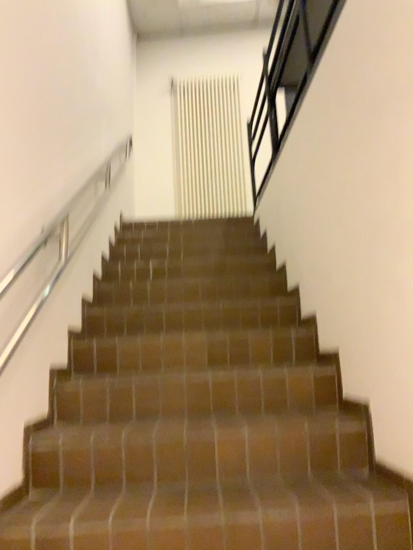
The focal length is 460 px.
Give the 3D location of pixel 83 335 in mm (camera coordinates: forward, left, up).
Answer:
(2418, 639, -347)

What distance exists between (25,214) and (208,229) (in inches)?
111

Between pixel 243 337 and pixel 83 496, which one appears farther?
pixel 243 337

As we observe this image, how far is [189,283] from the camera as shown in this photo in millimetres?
3127

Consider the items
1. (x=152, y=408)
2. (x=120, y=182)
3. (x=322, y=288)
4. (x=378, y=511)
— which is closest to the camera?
(x=378, y=511)

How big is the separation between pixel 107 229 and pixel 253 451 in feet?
8.48

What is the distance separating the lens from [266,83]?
2.92 meters

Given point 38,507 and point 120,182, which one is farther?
point 120,182

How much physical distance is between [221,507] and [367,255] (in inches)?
37.6

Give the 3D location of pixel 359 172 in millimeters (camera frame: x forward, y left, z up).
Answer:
(1570, -524, 332)

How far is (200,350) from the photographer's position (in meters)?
2.26

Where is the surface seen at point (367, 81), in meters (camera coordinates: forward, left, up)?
(1.48, -0.52, 0.60)

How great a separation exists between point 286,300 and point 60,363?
134 centimetres

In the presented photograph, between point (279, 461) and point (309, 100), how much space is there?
161 cm

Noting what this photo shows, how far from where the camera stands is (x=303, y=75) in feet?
8.83

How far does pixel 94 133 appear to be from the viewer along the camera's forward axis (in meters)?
3.14

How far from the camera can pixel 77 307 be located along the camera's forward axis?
2.45 m

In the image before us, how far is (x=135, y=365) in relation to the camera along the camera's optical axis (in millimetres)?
2123

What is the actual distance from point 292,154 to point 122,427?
64.1 inches

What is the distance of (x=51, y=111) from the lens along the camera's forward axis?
81.0 inches

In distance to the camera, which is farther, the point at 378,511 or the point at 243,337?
the point at 243,337

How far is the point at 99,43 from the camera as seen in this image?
3381mm

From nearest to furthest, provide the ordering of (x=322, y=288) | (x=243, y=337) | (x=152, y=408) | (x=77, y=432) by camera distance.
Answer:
(x=77, y=432)
(x=152, y=408)
(x=322, y=288)
(x=243, y=337)
